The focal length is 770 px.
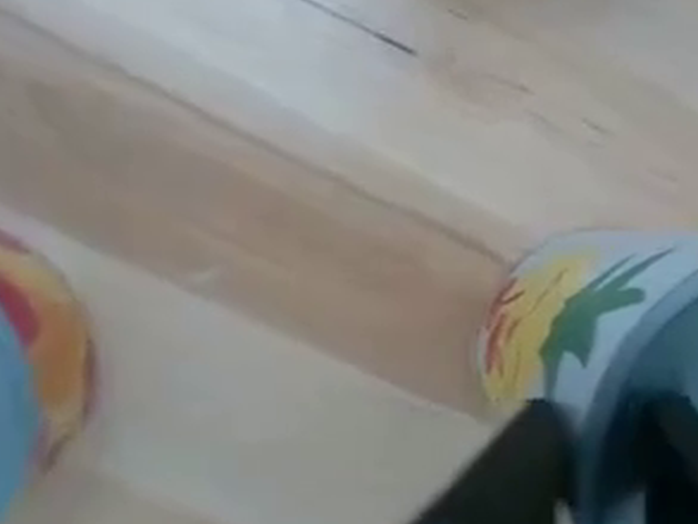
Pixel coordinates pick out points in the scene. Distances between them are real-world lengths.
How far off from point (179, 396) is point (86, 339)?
0.068 feet

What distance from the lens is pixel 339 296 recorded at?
0.167 meters

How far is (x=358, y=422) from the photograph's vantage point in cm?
16.8

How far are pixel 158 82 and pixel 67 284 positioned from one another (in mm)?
44

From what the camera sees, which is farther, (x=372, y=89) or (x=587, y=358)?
(x=372, y=89)

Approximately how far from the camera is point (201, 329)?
168 mm

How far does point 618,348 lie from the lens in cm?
8.6

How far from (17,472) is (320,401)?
56 mm

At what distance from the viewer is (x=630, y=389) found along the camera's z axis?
93 millimetres

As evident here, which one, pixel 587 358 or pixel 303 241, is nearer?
pixel 587 358

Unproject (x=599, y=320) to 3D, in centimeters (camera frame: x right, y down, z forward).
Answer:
(3.2, 0.8, 9.6)

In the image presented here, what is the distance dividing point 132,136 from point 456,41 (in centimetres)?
6.8

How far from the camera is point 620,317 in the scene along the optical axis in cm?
9.1

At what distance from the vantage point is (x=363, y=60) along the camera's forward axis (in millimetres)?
164

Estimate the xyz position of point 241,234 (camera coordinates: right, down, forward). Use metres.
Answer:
(-0.021, -0.005, 0.167)

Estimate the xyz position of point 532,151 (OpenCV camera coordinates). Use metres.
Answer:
(0.040, -0.024, 0.164)

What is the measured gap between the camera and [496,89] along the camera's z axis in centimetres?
16.3

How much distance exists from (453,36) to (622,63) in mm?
37

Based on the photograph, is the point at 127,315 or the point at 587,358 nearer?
the point at 587,358

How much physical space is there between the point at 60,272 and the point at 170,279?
0.80 inches

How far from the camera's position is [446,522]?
0.220ft
